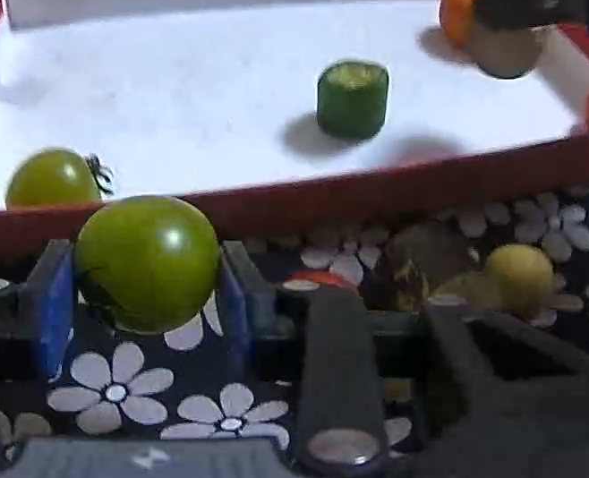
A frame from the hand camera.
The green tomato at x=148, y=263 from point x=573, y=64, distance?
The real-world distance between the green tomato at x=148, y=263 and point x=573, y=64 is approximately 294 mm.
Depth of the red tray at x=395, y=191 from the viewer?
Relative to the camera, the red tray at x=395, y=191 sits at a depth of 246 mm.
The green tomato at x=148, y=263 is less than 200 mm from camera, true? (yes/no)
Yes.
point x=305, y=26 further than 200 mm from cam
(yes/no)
Yes.
